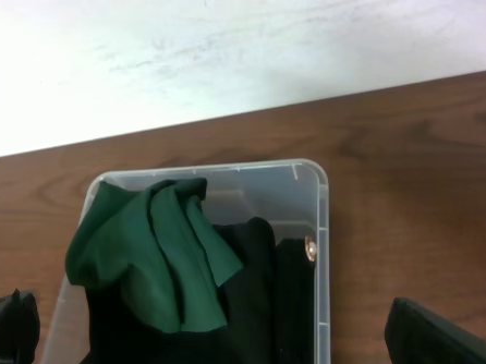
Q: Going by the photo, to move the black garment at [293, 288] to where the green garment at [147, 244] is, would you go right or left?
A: left
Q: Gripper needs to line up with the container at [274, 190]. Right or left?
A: right
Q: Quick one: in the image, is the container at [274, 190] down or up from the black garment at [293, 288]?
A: up
